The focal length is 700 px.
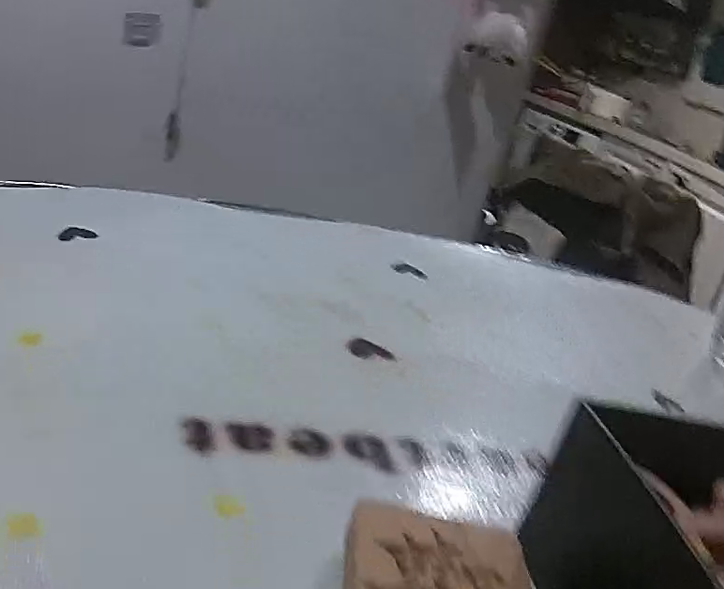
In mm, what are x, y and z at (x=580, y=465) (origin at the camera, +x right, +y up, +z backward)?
(78, -57, -234)

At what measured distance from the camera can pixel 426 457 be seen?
0.31m

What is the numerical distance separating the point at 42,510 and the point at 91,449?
0.04 meters

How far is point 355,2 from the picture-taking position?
1.10m

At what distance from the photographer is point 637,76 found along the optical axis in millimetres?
3146

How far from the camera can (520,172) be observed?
4.100ft

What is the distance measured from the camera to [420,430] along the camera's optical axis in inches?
13.08

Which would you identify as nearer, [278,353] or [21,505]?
[21,505]

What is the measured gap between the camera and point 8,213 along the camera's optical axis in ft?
1.55

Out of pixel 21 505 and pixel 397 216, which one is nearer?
pixel 21 505

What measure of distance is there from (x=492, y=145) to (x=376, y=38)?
0.952 feet

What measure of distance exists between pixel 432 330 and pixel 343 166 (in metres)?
0.80

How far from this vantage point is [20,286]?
0.37 m

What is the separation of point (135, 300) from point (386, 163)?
887 millimetres

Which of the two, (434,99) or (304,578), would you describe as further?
(434,99)

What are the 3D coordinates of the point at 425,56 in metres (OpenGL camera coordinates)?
(0.115, 0.414, -1.159)

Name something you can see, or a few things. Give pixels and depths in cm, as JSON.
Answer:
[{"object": "carved wooden square", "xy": [441, 581], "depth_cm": 20.7}, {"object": "open black box", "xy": [586, 534], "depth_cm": 22.2}]

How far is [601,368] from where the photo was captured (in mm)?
484
